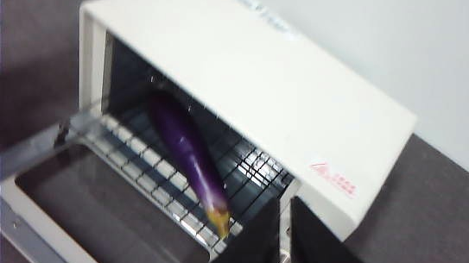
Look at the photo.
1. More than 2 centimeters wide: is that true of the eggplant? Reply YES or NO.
YES.
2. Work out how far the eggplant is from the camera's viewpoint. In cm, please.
46.6 centimeters.
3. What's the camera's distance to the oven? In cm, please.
43.9 centimeters.
